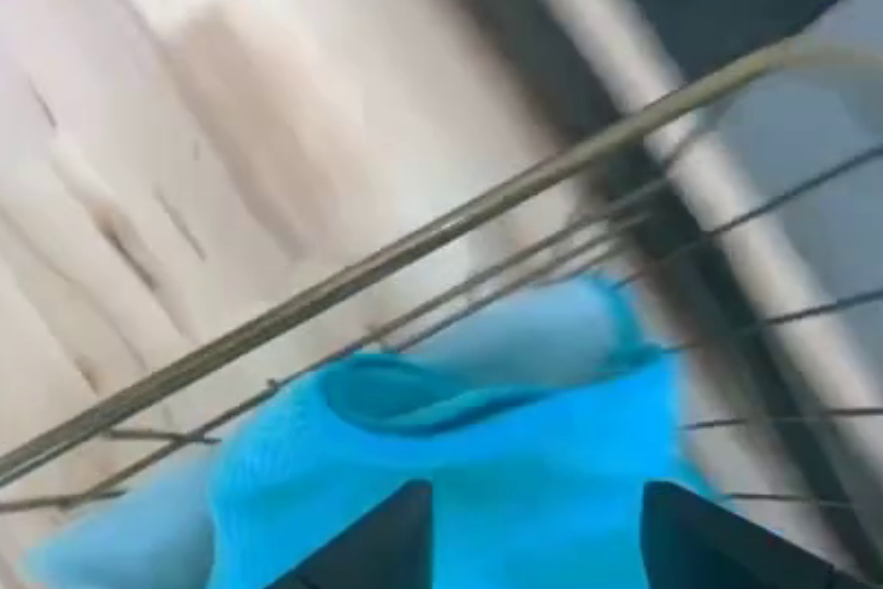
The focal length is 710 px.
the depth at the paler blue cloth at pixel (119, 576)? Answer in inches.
6.6 in
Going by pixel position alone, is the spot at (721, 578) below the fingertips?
yes
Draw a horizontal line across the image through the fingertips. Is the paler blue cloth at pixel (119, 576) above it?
no
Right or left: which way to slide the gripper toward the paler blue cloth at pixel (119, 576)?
left
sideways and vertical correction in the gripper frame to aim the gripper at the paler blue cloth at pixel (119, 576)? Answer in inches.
3.7 in to the left; 1.8 in down
